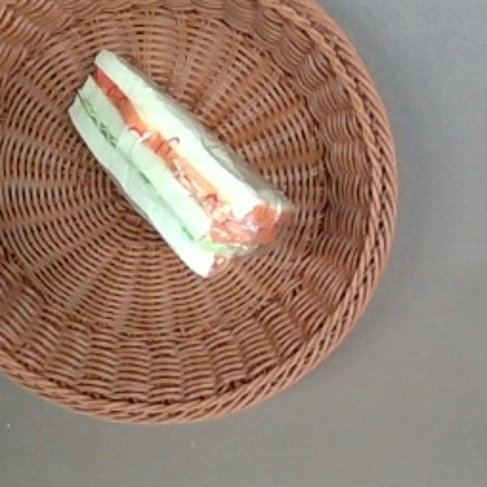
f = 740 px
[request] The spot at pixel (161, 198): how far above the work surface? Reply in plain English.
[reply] It's 109 millimetres up.
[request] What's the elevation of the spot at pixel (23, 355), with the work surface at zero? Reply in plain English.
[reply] Its height is 46 millimetres.
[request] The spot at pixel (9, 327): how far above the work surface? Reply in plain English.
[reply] Its height is 38 millimetres.
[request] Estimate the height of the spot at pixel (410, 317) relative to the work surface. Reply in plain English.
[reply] Its height is 0 millimetres.
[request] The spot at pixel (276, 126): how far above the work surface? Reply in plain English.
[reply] It's 17 millimetres up.
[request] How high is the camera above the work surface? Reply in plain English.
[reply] The camera is at 480 millimetres.
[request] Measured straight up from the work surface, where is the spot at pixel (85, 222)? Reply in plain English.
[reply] Its height is 16 millimetres.
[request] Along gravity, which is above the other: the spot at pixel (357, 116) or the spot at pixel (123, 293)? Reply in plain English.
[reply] It's the spot at pixel (357, 116).
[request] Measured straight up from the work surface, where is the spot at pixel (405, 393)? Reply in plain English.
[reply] It's 0 millimetres up.
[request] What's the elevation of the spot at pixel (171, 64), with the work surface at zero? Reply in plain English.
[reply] Its height is 17 millimetres.
